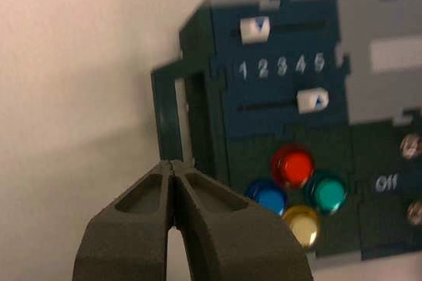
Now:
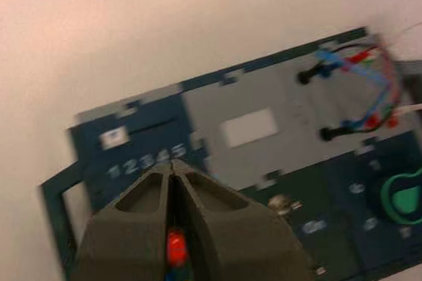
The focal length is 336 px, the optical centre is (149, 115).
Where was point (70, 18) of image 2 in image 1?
out of view
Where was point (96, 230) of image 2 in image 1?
on the gripper
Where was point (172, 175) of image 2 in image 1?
on the gripper
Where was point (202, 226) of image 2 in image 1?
on the gripper
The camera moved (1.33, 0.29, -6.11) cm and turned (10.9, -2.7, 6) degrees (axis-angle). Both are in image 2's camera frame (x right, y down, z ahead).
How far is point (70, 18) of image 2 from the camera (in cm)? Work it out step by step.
In image 1: out of view, so can't triangulate
Depth by eye: about 40.9 cm
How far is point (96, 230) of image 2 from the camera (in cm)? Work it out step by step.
In image 1: it moves with the camera, so can't triangulate
Depth by eye: about 8.0 cm
